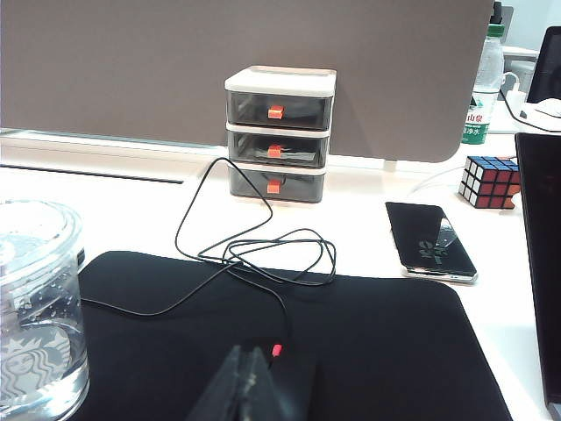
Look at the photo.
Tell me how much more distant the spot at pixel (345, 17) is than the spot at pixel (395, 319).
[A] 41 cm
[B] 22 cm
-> B
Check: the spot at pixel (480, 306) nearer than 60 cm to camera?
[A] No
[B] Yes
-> B
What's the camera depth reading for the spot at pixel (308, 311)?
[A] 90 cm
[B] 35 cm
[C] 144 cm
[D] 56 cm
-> B
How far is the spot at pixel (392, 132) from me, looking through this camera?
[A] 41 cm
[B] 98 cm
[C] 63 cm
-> C
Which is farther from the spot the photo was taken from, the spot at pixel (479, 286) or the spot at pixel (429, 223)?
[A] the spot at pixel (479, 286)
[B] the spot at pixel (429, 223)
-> B
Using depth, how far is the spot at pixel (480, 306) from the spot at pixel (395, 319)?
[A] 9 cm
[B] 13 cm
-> A
